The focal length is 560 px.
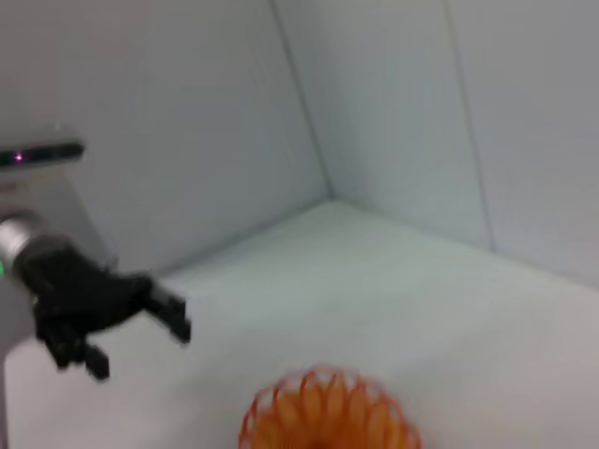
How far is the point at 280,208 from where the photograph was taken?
1048 millimetres

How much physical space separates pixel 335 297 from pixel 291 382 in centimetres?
15.5

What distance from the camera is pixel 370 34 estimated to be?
74.8cm

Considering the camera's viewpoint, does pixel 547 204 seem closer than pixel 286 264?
Yes

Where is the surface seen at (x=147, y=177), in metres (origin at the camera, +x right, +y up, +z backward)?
(-0.260, 0.080, -0.932)

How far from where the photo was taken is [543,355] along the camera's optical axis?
51.0 cm

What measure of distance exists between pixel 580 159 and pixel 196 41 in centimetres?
63.2

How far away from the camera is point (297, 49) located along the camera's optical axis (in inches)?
37.42

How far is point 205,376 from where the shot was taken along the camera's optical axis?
0.636 m

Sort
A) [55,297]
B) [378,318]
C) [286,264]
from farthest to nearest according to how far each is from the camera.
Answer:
[286,264]
[378,318]
[55,297]

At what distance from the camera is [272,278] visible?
32.23 inches

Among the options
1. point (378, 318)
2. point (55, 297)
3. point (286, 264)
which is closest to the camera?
point (55, 297)

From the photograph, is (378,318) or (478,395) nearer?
(478,395)

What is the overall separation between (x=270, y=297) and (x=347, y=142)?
307 millimetres

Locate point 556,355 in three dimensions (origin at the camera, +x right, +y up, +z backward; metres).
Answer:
(0.221, -0.115, -0.506)

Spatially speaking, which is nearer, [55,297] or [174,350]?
[55,297]

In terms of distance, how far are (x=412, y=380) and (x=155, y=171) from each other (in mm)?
582

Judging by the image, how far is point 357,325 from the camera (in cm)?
64.1

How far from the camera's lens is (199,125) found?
0.951 metres

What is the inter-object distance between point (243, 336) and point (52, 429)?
23.1cm

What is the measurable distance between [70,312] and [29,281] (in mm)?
56

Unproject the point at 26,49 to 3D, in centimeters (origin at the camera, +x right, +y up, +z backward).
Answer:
(-40.1, 25.5, -82.3)

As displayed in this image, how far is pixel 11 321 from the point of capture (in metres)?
1.168
